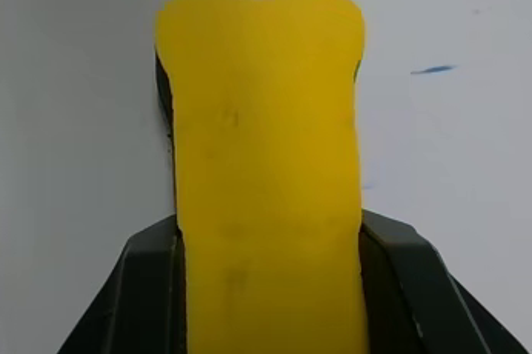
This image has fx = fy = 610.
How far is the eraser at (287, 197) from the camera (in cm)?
8.9
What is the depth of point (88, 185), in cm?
11.2
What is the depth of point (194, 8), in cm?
9.8
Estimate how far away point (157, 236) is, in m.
0.090
